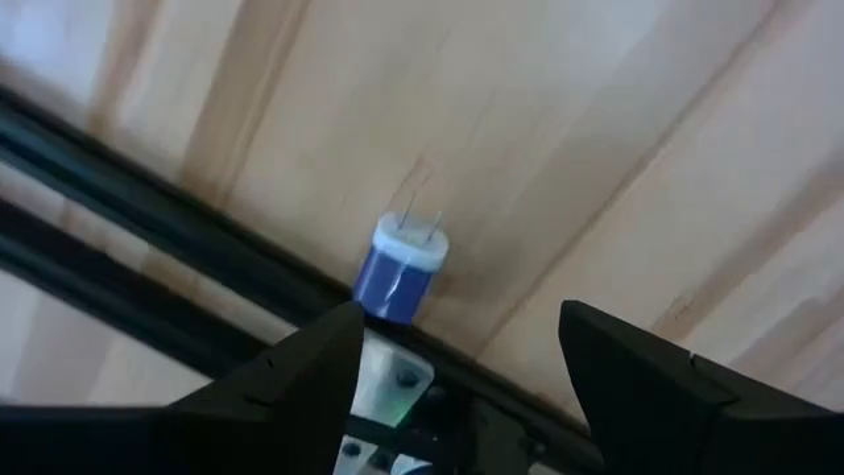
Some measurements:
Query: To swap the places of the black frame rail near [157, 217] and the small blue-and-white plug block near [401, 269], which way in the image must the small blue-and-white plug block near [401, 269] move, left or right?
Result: left
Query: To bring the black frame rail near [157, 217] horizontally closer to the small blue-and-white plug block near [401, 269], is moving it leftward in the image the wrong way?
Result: yes
